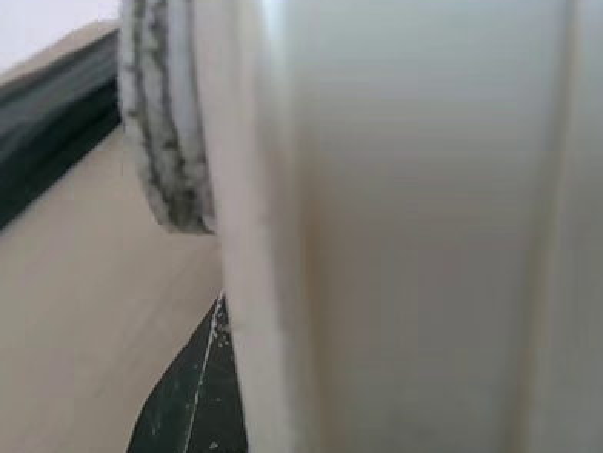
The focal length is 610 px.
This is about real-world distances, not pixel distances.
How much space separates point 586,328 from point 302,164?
3.3 cm

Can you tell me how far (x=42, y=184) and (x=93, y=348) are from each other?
20.3cm

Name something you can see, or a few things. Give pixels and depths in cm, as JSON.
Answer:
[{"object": "white box", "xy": [473, 241], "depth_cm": 5.7}]

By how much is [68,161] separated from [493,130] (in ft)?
1.65

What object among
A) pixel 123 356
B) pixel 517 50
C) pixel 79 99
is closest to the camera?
pixel 517 50

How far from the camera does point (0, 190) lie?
448 mm

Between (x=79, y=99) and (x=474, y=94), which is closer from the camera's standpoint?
(x=474, y=94)

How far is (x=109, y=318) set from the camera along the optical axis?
0.35m

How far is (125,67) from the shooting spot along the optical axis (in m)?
0.06

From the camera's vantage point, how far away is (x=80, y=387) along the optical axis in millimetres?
308

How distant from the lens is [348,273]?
5.9 cm

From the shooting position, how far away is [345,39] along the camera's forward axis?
5.3cm

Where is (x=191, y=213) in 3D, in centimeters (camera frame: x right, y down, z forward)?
(-1.1, -0.1, 6.4)

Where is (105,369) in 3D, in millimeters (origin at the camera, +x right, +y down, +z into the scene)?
(-101, 73, 315)

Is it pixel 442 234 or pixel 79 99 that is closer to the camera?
pixel 442 234

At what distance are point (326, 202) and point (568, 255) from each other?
24 mm

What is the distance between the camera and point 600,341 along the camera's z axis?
6.0 cm

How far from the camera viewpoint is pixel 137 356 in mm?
318
